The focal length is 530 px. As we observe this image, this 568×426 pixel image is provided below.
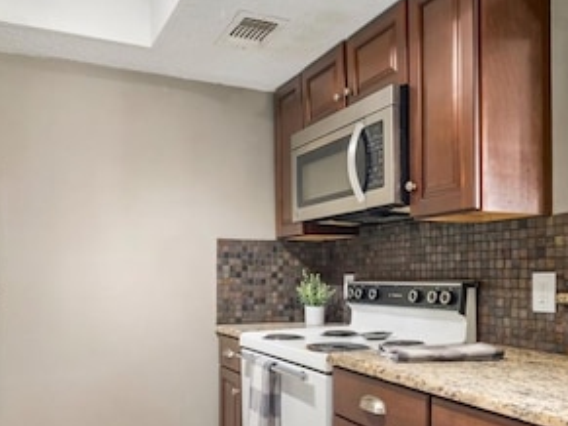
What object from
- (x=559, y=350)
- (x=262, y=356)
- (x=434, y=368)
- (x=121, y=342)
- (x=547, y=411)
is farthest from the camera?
(x=121, y=342)

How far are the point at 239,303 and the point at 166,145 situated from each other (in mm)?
910

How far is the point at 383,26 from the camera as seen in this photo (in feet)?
7.12

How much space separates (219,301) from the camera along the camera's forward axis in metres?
2.82

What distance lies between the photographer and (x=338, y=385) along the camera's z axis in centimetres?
164

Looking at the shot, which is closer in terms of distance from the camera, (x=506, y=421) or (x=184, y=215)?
(x=506, y=421)

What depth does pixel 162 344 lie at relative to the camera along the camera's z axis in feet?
8.69

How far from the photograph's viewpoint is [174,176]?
9.20 ft

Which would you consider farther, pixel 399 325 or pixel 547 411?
pixel 399 325

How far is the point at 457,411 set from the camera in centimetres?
119

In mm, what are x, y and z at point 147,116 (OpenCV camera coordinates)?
(-695, -469, 2783)

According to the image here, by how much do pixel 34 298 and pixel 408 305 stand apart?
5.58 ft

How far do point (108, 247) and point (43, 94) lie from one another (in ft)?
2.49

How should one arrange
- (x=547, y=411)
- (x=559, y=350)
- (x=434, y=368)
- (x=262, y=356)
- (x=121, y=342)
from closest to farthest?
(x=547, y=411), (x=434, y=368), (x=559, y=350), (x=262, y=356), (x=121, y=342)

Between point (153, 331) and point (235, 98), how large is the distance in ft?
4.33

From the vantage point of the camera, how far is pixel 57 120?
2590 mm

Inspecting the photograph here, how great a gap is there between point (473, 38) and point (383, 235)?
3.66 ft

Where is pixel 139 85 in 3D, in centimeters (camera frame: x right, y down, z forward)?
(-73, -62, 279)

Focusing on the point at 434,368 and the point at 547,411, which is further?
the point at 434,368

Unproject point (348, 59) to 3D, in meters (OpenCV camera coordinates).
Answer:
(0.27, -0.63, 2.39)

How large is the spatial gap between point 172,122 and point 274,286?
1.03 m

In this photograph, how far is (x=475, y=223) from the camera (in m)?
2.11

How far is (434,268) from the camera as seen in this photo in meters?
2.30
